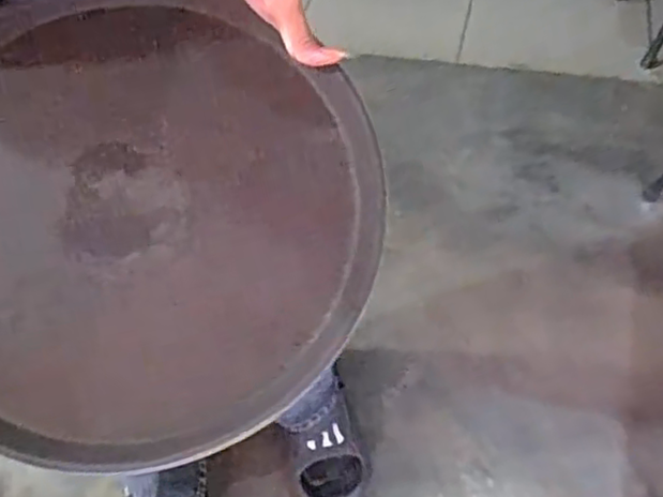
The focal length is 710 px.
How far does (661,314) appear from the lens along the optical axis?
3.851ft

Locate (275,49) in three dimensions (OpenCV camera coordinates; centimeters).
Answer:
(-4.0, -13.8, 49.3)

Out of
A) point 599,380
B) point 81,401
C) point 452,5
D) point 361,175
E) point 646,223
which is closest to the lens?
point 81,401

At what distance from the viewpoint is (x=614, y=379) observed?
3.742ft

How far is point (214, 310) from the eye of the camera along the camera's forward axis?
1.463 feet

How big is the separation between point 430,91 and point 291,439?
2.799 ft

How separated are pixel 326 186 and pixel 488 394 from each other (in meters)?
0.70

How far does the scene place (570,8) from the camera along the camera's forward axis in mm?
1701

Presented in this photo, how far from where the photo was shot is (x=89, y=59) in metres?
0.48

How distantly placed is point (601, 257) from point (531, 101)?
41.1 cm

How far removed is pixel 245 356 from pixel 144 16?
0.25 metres

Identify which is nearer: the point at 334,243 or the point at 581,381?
the point at 334,243

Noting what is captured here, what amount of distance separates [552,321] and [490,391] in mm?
193

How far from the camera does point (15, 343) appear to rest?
428mm

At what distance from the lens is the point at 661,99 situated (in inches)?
56.90

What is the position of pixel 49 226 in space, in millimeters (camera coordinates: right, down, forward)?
(-189, -15, 458)

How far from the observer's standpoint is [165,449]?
1.352 feet

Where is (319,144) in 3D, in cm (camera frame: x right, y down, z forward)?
(-0.9, -7.0, 48.2)

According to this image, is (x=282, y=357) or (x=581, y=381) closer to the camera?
(x=282, y=357)

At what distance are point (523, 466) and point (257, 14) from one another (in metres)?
0.73

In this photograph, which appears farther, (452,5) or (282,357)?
(452,5)

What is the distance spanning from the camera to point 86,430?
412mm

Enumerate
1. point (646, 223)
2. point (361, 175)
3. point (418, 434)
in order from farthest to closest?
point (646, 223)
point (418, 434)
point (361, 175)
